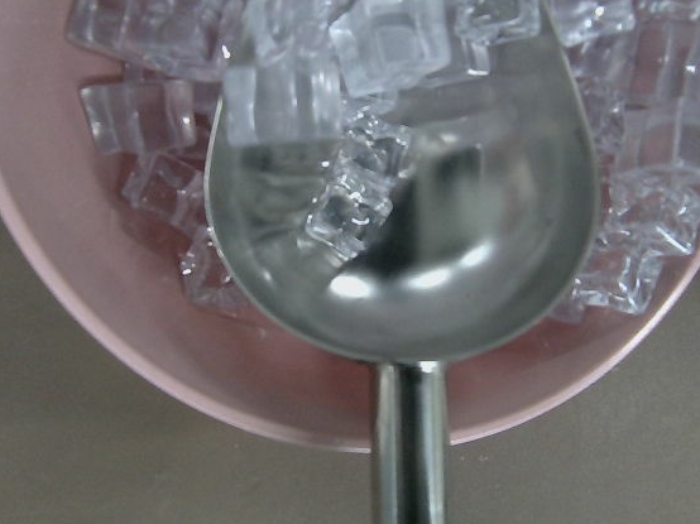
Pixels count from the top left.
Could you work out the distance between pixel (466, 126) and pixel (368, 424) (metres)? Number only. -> 0.085
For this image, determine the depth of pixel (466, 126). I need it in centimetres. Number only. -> 16.3
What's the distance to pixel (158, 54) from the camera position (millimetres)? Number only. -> 173
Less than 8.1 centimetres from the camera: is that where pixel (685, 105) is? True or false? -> false
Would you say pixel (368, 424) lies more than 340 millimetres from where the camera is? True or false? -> false
